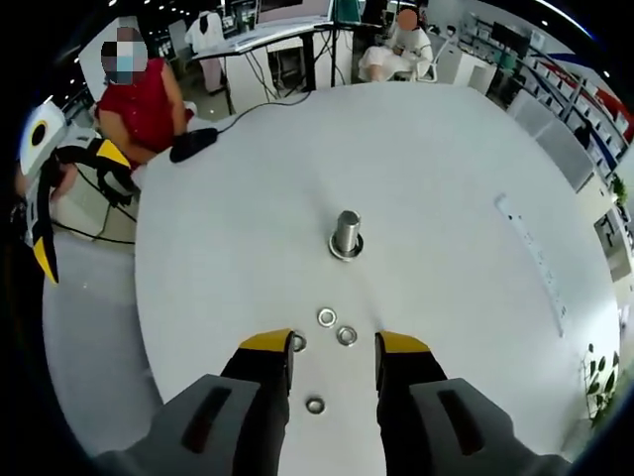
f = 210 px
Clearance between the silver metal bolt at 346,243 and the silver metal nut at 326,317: 2.0 inches
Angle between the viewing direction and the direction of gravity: 27°
